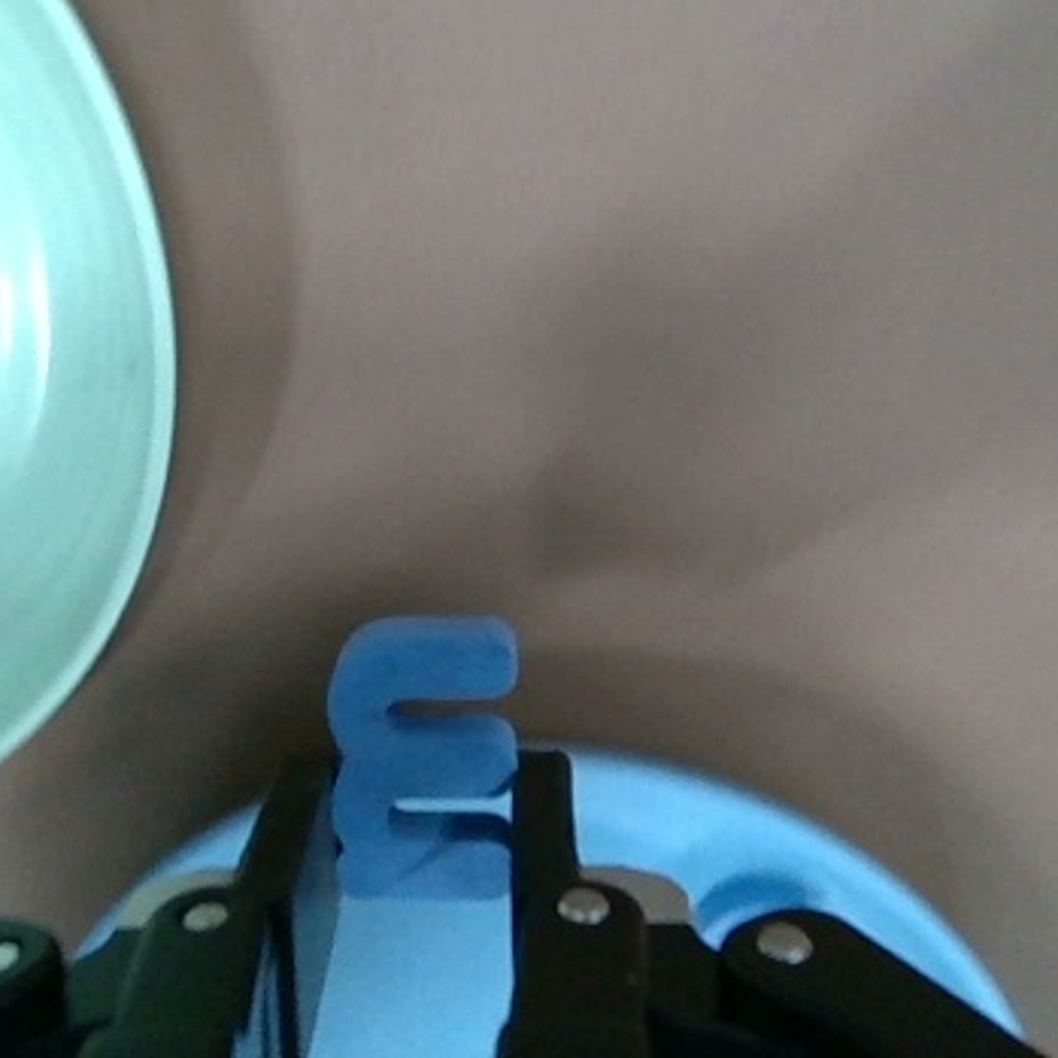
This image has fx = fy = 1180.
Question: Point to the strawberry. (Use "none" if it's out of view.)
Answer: none

